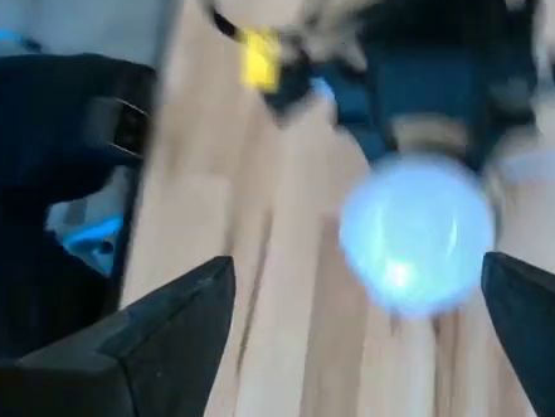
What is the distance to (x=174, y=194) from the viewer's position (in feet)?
1.317

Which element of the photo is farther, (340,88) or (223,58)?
(223,58)

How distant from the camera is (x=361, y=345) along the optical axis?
11.76 inches

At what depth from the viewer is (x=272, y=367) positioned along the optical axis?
324 millimetres

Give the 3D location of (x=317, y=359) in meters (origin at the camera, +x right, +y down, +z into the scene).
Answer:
(0.031, 0.115, 0.310)

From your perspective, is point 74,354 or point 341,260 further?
point 341,260

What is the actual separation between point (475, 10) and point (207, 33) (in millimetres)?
331

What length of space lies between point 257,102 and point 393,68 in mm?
248

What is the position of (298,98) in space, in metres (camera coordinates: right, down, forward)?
(0.012, -0.058, 0.219)

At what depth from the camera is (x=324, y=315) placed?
316mm

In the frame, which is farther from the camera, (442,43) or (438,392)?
(438,392)

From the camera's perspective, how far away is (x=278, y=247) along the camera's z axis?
345mm

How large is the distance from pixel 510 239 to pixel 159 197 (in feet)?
1.013

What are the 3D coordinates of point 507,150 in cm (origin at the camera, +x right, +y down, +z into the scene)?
(17.0, -4.3, 28.6)

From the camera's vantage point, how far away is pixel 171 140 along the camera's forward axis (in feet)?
1.372

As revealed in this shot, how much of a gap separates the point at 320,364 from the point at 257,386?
55mm

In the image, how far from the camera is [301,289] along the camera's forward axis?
1.078 feet

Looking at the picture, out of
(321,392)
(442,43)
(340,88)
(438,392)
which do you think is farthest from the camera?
(321,392)

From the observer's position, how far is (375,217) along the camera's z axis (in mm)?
150

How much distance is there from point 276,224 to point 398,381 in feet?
0.506

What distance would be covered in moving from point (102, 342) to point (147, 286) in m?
0.338

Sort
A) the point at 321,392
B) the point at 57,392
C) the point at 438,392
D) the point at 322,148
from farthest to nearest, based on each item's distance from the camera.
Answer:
the point at 322,148, the point at 321,392, the point at 438,392, the point at 57,392

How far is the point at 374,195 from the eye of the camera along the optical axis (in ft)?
0.501
